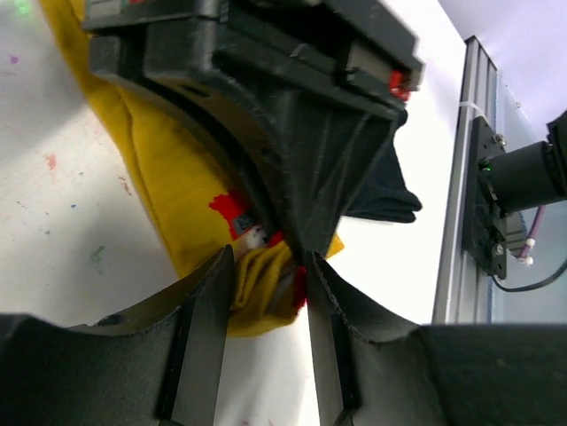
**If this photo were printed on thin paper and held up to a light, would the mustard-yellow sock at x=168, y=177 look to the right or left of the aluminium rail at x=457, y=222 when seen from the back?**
right

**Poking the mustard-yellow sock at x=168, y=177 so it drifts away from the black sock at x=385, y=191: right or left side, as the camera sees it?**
right

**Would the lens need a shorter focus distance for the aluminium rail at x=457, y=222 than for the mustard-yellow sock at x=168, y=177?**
no

